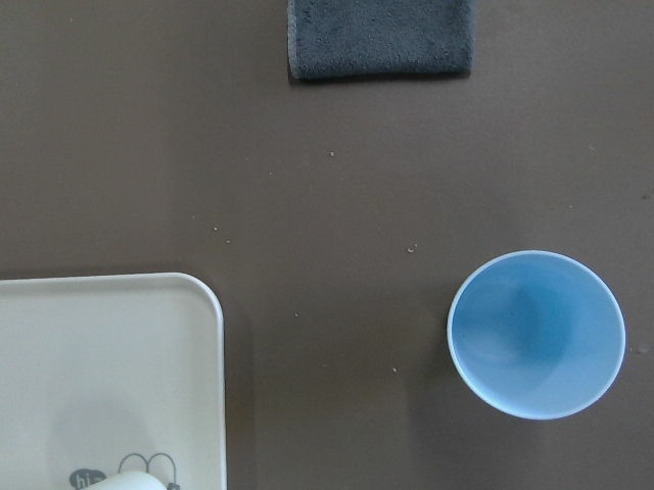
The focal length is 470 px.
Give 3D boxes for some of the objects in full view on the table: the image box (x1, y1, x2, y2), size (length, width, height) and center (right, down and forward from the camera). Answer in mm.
- blue plastic cup: [448, 251, 625, 420]; [75, 66, 81]; [105, 45, 256] mm

